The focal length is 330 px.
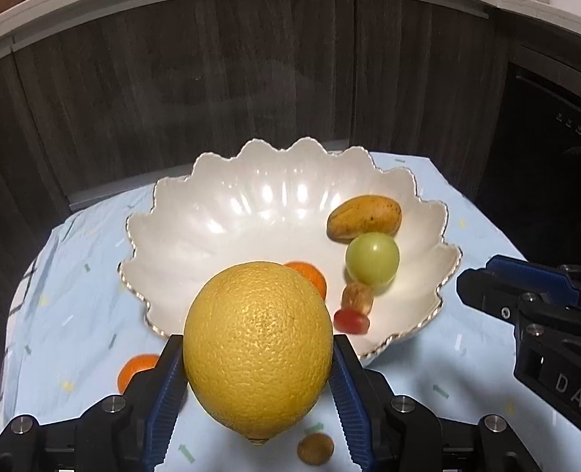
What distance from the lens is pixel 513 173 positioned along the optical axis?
67.1 cm

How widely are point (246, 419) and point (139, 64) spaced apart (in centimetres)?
53.9

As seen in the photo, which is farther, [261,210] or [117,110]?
[117,110]

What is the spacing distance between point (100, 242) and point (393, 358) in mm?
339

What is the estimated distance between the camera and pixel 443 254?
251 mm

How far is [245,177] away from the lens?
1.203 feet

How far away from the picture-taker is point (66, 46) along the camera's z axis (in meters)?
0.368

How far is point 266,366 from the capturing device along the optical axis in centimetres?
8.6

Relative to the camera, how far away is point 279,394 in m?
0.085

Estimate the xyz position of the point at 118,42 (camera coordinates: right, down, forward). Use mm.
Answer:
(-261, -316, 402)

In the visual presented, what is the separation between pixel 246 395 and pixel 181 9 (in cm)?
53.7

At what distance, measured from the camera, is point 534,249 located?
2.157ft

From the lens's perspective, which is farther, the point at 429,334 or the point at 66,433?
the point at 429,334

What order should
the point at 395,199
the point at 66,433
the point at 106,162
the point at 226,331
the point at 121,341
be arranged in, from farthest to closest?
the point at 106,162 → the point at 395,199 → the point at 121,341 → the point at 226,331 → the point at 66,433

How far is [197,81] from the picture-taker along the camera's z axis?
0.492 m

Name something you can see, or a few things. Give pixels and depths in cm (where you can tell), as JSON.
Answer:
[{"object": "tangerine", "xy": [137, 368]}, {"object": "large yellow citrus fruit", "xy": [259, 349], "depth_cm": 8.8}, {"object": "white scalloped bowl", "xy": [219, 216], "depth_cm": 34.9}, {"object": "small brown fruit", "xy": [315, 448], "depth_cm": 17.4}]

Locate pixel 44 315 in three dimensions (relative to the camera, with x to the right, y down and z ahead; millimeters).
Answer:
(-245, 77, 254)

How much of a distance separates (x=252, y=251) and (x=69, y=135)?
1.384ft
